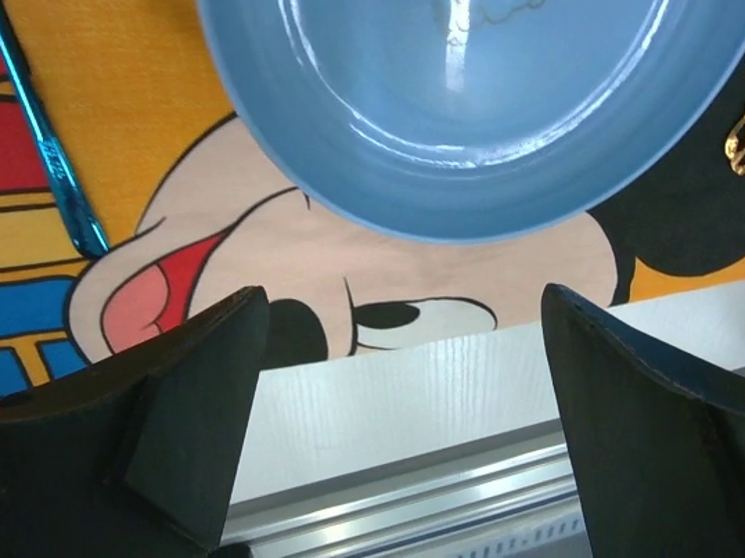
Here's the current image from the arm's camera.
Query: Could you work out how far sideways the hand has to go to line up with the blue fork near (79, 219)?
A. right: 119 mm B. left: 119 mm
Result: B. left: 119 mm
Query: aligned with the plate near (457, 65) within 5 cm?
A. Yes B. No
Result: A. Yes
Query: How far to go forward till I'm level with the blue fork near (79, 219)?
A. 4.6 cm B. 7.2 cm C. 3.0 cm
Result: A. 4.6 cm
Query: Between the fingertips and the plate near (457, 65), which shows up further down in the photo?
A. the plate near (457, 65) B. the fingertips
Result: B. the fingertips
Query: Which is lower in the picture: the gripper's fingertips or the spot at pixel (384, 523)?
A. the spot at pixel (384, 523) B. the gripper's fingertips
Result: A. the spot at pixel (384, 523)
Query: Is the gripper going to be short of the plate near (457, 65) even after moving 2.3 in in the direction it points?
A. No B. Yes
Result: B. Yes
